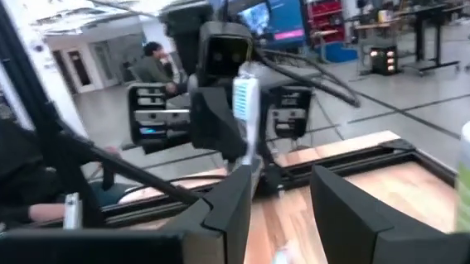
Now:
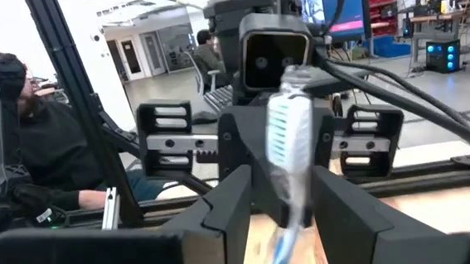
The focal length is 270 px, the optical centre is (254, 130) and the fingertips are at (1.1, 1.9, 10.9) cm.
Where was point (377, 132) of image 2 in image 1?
[297, 105]
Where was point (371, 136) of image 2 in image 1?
[294, 108]
